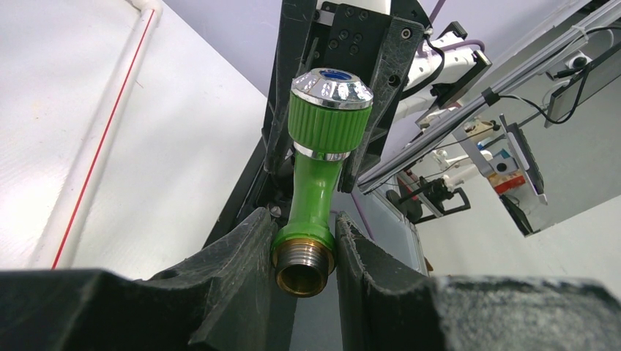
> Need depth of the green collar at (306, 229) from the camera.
0.114 m
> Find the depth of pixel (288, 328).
0.053 m
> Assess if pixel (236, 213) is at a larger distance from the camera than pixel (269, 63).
no
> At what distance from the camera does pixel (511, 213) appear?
2.634 m
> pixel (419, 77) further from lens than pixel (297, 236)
yes
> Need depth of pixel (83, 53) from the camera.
0.442 m
